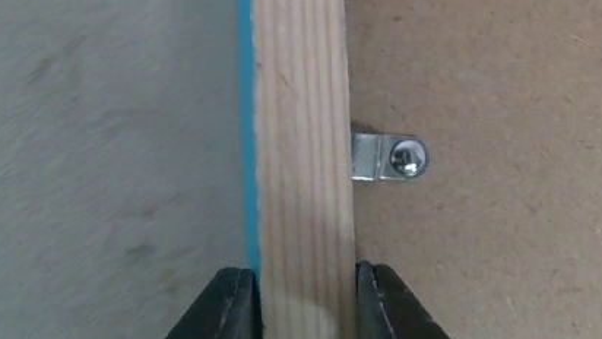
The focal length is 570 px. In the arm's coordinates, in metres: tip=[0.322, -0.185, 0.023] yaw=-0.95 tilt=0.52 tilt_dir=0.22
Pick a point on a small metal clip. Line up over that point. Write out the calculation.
Small metal clip: pixel (382, 158)
Where the gripper would land: (306, 297)
Gap right in the picture ~ 0.013 m
Gap up in the picture ~ 0.023 m
Picture right, in the arm's axes = (cos(yaw), sin(yaw)) = (cos(-0.95), sin(-0.95)) = (0.582, -0.813)
Picture up, in the arm's axes = (-sin(yaw), cos(yaw)) = (0.813, 0.582)
Move = gap right * picture right + gap up * picture up = 0.013 * (0.582, -0.813) + 0.023 * (0.813, 0.582) = (0.026, 0.003) m
Goal = tip + move = (0.322, -0.185) + (0.026, 0.003) = (0.348, -0.182) m
Distance to move = sqrt(0.026**2 + 0.003**2) = 0.026 m
Lined up to begin with (within 0.02 m)? 0.026 >= 0.02, so no
